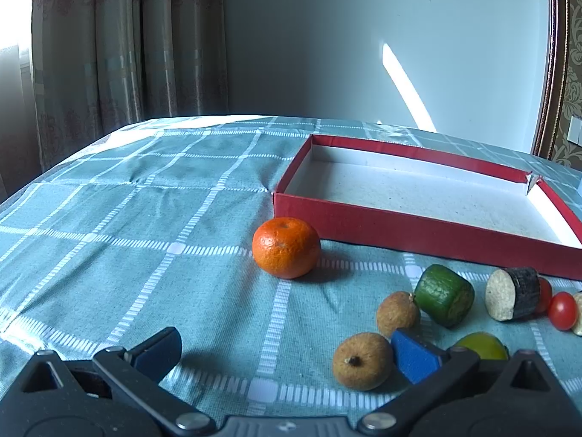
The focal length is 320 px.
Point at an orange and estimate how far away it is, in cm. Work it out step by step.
Location: (285, 246)
Opposite edges: (252, 248), (320, 248)
Size in pixels = 320 - 252 = 68 px
Real size ≈ 4.4 cm
Distance = focal length × real size / size in pixels = 320 × 4.4 / 68 = 20.7 cm
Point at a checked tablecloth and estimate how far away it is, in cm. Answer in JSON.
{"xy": [124, 222], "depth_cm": 26.6}
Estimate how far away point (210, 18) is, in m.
0.996
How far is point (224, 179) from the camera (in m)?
0.336
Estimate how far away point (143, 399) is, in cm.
6.6
